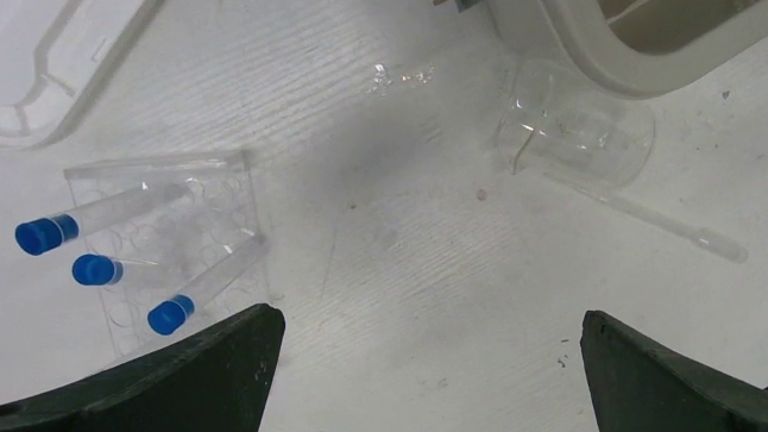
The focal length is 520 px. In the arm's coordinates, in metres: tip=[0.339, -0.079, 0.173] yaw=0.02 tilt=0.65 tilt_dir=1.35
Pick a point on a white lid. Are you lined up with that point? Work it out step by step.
White lid: at (38, 22)
Spot straight below the gripper: (391, 218)
Gap right in the picture: about -0.169 m
Gap up in the picture: about 0.102 m
Picture right, in the arm's axes = (cos(yaw), sin(yaw)) = (cos(0.02), sin(0.02)) = (1.000, 0.020)
Picture up, in the arm's axes = (-sin(yaw), cos(yaw)) = (-0.020, 1.000)
Move = gap right * picture right + gap up * picture up = -0.169 * (1.000, 0.020) + 0.102 * (-0.020, 1.000) = (-0.171, 0.099) m
Goal = tip + move = (0.339, -0.079) + (-0.171, 0.099) = (0.168, 0.020) m
Distance to move = sqrt((-0.171)^2 + 0.099^2) = 0.198 m
Lined up (within 0.02 m)? 0.198 >= 0.02, so no
